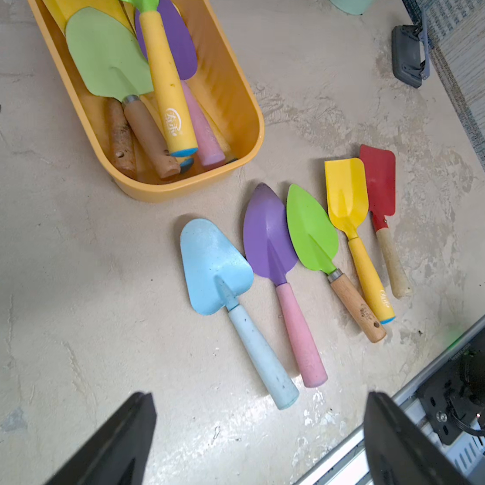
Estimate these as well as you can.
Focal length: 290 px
If the picture were mirrored horizontally, on which side of the red shovel located at x=380, y=177 would the purple shovel located at x=268, y=232 show up, left or right?
A: left B: right
B: right
Which side edge of the frame is the yellow shovel located at x=344, y=191 farthest from: left or right?
A: left B: right
A: left
A tray lid slides in from the camera's right side. Which is hidden first: the pale green shovel located at x=107, y=55 or the purple shovel located at x=268, y=232?
A: the pale green shovel B: the purple shovel
B: the purple shovel
If the yellow shovel located at x=344, y=191 were packed so it is in the same image column as the pale green shovel located at x=107, y=55, would that mean pushing it left?
A: yes B: no
A: yes
Which way, left or right, should the robot turn its wrist to bring the red shovel located at x=380, y=177 to the middle of the picture?
A: right B: left
A: right
